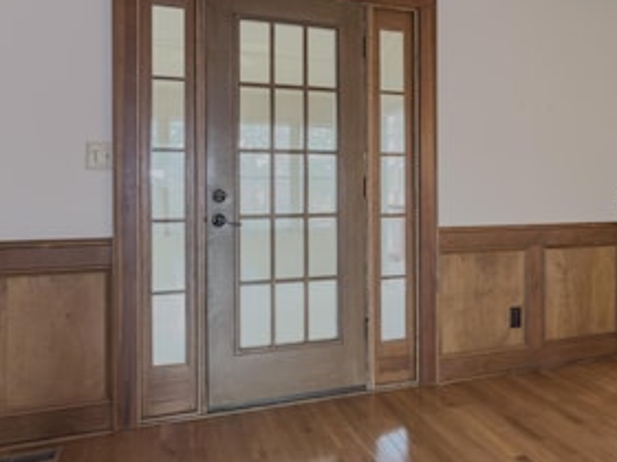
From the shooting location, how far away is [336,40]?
321cm

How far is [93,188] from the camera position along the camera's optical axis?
2.91 meters

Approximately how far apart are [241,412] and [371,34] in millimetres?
2070

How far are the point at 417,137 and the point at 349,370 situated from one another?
1.33 meters

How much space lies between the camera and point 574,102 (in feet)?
12.1

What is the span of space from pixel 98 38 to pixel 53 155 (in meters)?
0.56

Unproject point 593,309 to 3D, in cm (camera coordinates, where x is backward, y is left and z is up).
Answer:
(-378, -183, -49)

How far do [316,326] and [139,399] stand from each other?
0.90 m

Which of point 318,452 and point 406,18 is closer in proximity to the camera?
point 318,452

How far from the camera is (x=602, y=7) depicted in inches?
146

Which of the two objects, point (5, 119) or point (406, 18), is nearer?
point (5, 119)

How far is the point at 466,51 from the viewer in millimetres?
3428

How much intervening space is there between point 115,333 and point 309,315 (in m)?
0.94

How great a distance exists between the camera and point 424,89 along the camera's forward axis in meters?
3.36

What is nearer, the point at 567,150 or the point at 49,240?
the point at 49,240

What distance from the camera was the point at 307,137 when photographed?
3.21 meters

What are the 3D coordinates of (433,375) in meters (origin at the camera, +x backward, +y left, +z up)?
(-3.46, -0.72, -0.79)

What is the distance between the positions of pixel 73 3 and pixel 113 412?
185 cm

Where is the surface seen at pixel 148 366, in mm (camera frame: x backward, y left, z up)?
(-3073, 723, -620)

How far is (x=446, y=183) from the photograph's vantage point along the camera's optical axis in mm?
3444

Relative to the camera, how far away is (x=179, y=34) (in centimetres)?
299
